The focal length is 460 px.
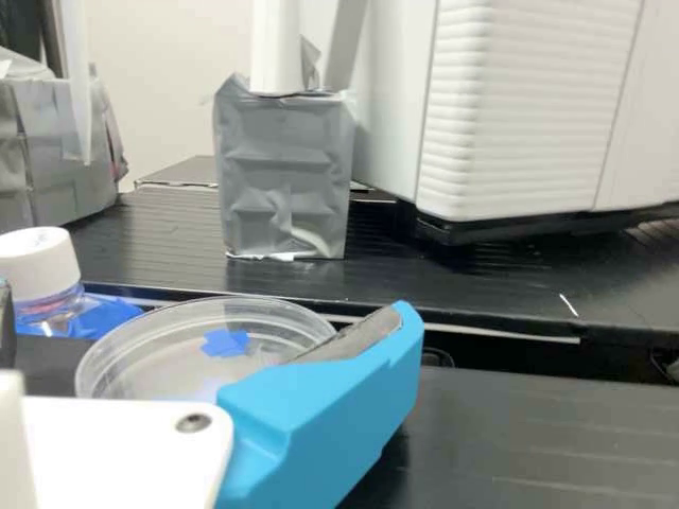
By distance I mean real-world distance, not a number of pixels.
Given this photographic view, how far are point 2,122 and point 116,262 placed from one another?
0.127 metres

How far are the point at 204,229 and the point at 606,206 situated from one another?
32.0 centimetres

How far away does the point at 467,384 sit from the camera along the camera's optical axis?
7.21 inches

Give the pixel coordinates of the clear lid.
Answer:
(160, 362)

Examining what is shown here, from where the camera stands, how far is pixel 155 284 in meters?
0.293

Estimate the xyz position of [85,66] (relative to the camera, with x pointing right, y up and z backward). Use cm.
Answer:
(-17.5, 12.7, -31.6)

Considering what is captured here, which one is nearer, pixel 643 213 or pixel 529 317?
pixel 529 317

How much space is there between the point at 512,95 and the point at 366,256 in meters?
0.146

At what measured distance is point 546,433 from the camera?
0.160 m

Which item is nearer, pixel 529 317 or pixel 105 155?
pixel 529 317

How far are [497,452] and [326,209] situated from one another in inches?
8.23

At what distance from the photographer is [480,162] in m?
0.287

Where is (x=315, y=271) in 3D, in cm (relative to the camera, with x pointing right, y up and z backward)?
(-2.0, -1.2, -31.9)

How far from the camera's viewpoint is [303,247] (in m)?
0.337

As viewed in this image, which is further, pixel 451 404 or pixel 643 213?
pixel 643 213

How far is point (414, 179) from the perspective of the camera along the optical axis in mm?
323

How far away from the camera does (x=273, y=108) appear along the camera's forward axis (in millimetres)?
303

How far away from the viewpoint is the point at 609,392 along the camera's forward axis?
0.181 metres

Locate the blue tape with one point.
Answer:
(225, 341)
